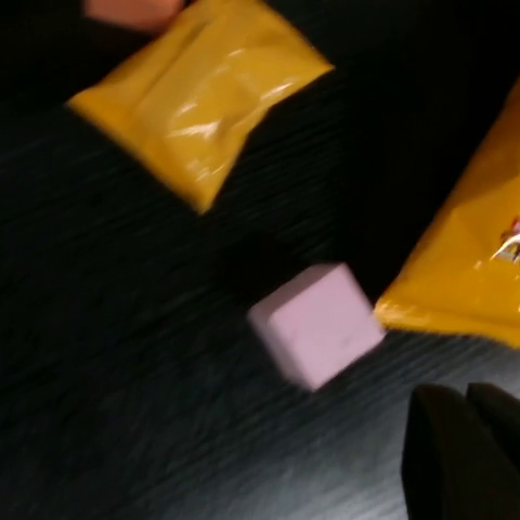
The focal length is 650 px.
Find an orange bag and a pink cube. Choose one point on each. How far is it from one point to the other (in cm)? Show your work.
Orange bag: at (490, 249), depth ≈ 27.2 cm
Pink cube: at (316, 323), depth ≈ 26.0 cm
Gap across the image ≈ 7.9 cm
Depth gap = 27.2 − 26.0 = 1.2 cm
Straight-line distance = √(gap across the image² + depth gap²) = √(7.9² + 1.2²) = 8.0 cm
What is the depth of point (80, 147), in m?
0.282
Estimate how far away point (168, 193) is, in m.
0.288
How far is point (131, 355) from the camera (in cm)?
28.1
